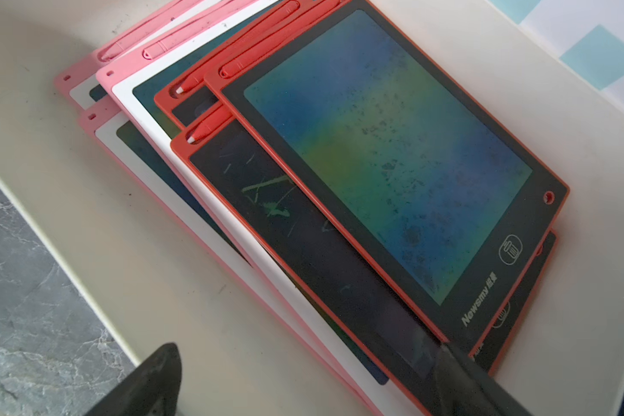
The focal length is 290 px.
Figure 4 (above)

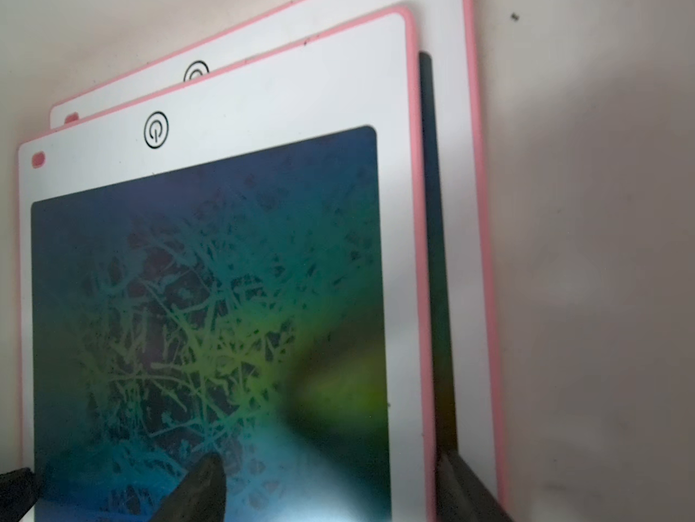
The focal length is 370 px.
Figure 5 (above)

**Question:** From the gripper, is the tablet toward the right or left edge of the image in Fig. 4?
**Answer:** right

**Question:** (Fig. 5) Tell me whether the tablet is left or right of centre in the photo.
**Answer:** left

